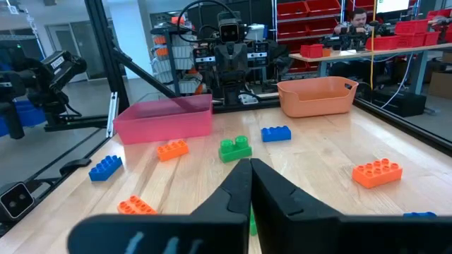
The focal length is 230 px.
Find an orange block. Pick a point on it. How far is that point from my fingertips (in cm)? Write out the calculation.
Where the fingertips would meet: pixel (249, 166), depth ≈ 10.9 cm
Orange block: pixel (374, 173), depth ≈ 33.5 cm
Forward = object depth − fingertip depth = 33.5 − 10.9 = 22.6 cm
Right of the fingertips ≈ 20.8 cm
Down from the fingertips ≈ 5.0 cm
Total distance = √(forward² + right² + down²) = √(22.6² + 20.8² + 5.0²) = 31.1 cm
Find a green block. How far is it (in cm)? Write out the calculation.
Location: (233, 152)
Edges: (219, 152), (248, 144)
Apparent size = √((248 − 219)² + (152 − 144)²) = 30 px
Actual size ≈ 6.0 cm
Depth = focal length × actual size ÷ apparent size = 230 × 6.0 ÷ 30 = 46.0 cm
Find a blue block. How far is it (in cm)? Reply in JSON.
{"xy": [104, 169], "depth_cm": 43.3}
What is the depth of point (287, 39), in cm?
367.7
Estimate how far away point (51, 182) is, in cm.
44.2
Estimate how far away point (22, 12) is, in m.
3.74
